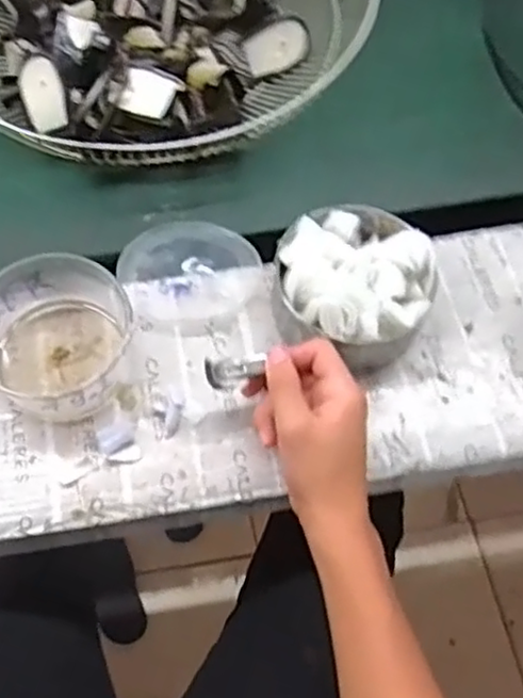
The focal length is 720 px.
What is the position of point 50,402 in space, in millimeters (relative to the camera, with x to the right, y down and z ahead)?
(-154, 39, 509)

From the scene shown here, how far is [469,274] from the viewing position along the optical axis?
630 millimetres

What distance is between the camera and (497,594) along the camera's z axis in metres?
1.324

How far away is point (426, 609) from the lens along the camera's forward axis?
4.244 ft

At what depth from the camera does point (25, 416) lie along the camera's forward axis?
1.768ft

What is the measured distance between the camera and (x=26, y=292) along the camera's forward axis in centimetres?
55.5

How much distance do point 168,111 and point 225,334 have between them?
0.223 m

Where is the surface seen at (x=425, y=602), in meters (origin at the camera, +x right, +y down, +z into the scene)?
(0.286, 0.451, 1.297)

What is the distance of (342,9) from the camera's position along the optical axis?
0.752 meters

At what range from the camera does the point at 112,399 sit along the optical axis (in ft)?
1.806

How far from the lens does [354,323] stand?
20.86 inches

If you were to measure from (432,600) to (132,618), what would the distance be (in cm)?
53.5

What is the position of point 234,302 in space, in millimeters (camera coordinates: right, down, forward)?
(-23, -37, 596)

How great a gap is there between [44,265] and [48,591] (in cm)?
82.2

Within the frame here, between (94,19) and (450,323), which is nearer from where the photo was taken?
(450,323)

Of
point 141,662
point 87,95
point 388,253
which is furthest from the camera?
point 141,662

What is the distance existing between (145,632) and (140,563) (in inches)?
4.93

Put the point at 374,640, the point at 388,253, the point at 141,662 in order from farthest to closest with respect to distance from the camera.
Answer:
the point at 141,662
the point at 388,253
the point at 374,640

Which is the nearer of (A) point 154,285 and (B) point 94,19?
(A) point 154,285

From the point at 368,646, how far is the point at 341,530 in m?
0.072

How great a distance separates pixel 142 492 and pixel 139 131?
34.2 cm

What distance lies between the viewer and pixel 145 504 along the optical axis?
51.8 centimetres
